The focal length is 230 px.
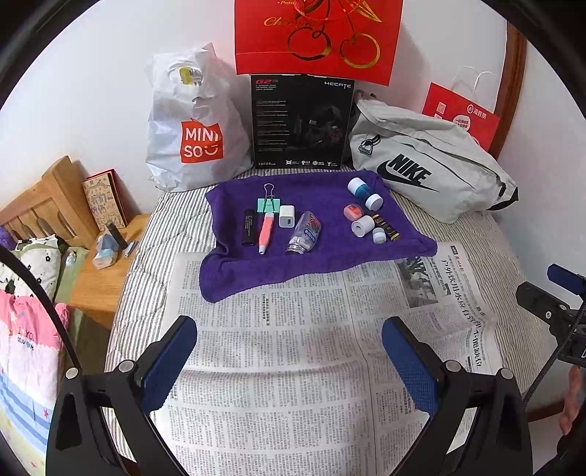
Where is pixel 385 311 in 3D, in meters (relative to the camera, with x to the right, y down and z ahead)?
(0.140, 0.084, 0.300)

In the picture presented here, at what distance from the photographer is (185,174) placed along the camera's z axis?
417 millimetres

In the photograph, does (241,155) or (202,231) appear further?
(241,155)

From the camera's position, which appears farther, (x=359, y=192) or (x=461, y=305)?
(x=359, y=192)

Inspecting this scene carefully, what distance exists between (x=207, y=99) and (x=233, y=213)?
8.53 inches

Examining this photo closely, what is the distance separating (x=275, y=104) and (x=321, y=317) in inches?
16.11

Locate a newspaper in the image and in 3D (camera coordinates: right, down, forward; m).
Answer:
(293, 347), at (0.004, 0.118, 0.268)

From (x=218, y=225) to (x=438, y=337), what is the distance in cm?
38.0

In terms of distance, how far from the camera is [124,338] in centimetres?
25.8

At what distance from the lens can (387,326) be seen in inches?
4.02

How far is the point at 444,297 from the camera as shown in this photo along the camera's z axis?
1.018 ft

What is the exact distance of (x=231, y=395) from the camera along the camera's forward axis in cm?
22.0

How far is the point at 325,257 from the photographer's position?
31.8 centimetres

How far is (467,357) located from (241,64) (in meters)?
0.643

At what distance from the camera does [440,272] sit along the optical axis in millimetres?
340

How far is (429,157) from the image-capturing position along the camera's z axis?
1.223 ft

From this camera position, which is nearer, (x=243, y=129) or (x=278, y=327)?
(x=278, y=327)

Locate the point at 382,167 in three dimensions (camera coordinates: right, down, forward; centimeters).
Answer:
(20.8, -19.5, 44.8)
